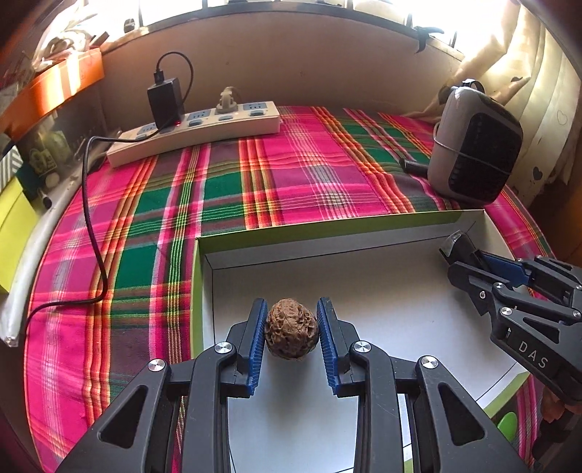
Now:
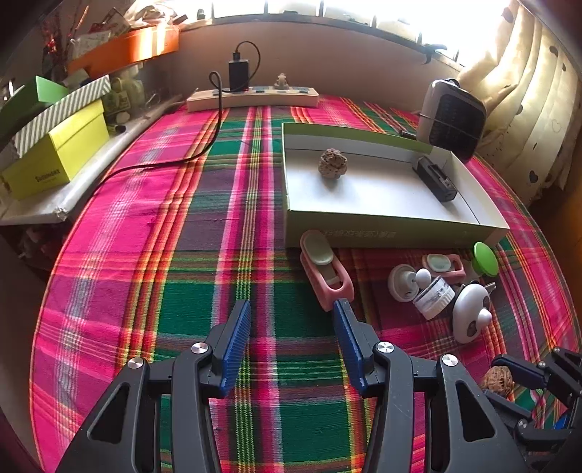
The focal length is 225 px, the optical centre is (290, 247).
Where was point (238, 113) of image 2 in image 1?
[166, 166]
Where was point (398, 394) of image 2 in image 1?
on the gripper
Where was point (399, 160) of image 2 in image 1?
[415, 241]
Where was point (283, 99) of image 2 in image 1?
[229, 129]
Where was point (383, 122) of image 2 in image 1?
[375, 144]
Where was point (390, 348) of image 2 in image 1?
on the gripper
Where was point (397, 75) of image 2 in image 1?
[385, 68]
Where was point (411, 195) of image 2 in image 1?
[430, 328]
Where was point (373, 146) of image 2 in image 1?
[372, 237]
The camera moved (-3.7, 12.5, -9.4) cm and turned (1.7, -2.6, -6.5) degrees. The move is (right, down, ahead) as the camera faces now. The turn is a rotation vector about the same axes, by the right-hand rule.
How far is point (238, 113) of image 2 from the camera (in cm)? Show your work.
Same point in image 1: (166, 166)
Lens distortion: too large to triangulate
Estimated depth ≈ 32.9 cm
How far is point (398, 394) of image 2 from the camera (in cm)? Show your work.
Same point in image 1: it moves with the camera, so can't triangulate
Estimated depth ≈ 5.1 cm
